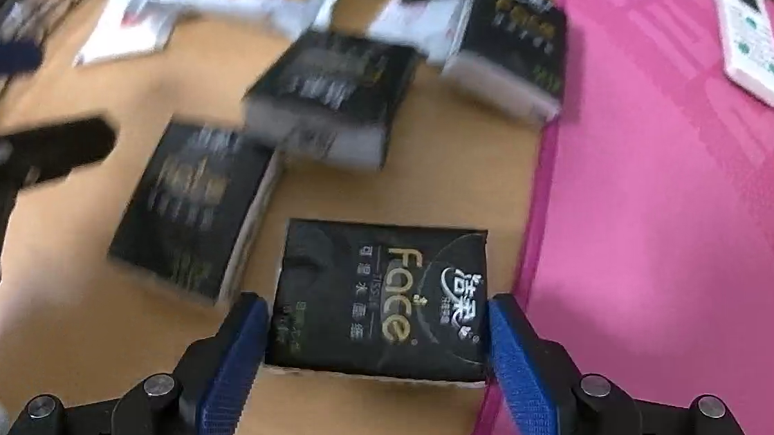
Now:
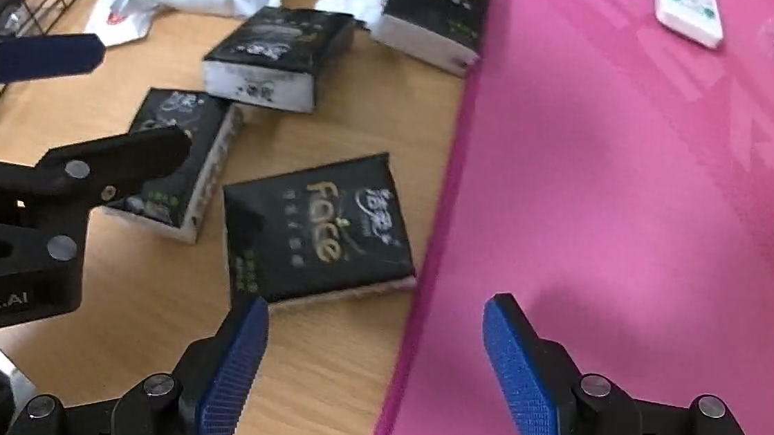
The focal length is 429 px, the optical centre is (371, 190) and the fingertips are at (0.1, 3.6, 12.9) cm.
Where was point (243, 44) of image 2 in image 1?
[296, 79]
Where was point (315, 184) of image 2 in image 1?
[397, 248]
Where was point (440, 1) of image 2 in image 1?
[520, 41]
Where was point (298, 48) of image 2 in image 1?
[364, 92]
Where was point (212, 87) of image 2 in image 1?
[254, 128]
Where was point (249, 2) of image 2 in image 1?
[292, 18]
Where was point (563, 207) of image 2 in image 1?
[639, 288]
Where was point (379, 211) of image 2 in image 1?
[464, 298]
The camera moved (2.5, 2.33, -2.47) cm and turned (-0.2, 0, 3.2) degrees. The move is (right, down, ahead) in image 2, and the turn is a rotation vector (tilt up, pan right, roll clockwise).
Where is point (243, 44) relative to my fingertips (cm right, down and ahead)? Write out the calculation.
In image 1: (296, 79)
Lens distortion: too large to triangulate
Depth ≈ 16.1 cm
Right of the camera ≈ -5.2 cm
Down from the camera ≈ -5.9 cm
From the fingertips = (right, down, depth) - fingertips = (-5.2, -5.9, 16.1) - (0.1, 3.6, 12.9) = (-5.3, -9.5, 3.2) cm
If I closed now, would that point be between the fingertips? no
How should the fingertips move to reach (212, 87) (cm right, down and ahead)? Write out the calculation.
In image 1: (254, 128)
Lens distortion: too large to triangulate
Depth ≈ 16.4 cm
Right of the camera ≈ -6.6 cm
Down from the camera ≈ -4.3 cm
From the fingertips = (right, down, depth) - fingertips = (-6.6, -4.3, 16.4) - (0.1, 3.6, 12.9) = (-6.7, -7.9, 3.5) cm
If I closed now, would that point be between the fingertips? no
